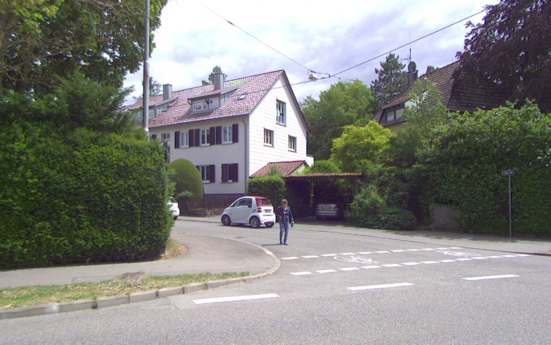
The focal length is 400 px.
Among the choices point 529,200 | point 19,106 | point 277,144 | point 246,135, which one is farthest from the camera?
point 277,144

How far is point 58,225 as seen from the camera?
890cm

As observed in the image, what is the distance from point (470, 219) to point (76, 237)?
1694cm

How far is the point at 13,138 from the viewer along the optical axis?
8.69m

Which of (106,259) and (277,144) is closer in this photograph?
(106,259)

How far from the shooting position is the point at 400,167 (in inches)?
834

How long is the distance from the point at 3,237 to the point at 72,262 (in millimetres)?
1540

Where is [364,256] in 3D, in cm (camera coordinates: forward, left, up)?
(1124, -247, -227)

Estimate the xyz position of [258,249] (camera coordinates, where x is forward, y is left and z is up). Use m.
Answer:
(11.65, 0.53, -2.20)

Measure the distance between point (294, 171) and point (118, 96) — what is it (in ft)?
61.8

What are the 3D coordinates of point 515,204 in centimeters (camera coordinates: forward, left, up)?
(1829, -1048, -138)

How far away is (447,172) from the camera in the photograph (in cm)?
1943

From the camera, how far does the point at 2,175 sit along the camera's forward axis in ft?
27.6

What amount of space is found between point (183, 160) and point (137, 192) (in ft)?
60.1

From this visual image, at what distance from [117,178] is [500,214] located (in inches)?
651

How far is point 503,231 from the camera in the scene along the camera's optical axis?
1845 centimetres

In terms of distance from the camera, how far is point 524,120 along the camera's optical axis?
19045 mm

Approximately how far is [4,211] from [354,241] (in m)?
10.9

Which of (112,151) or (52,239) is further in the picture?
(112,151)

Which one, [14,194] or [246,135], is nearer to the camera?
[14,194]

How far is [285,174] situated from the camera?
23.4 metres

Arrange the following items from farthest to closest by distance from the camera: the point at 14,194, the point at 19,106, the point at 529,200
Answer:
the point at 529,200
the point at 19,106
the point at 14,194

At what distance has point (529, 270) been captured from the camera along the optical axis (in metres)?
9.61
